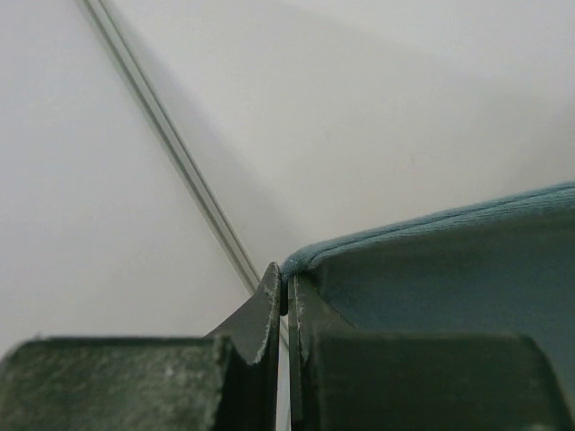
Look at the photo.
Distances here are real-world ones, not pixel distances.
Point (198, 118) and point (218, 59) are 0.107 m apart.
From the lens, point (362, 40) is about 0.578 m away.
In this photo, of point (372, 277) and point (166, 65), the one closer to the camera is point (372, 277).
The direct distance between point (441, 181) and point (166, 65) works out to 0.506 m.
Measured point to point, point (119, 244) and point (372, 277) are 0.469 m apart.
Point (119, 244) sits 0.543 m from the camera.
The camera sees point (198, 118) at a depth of 0.672 m.
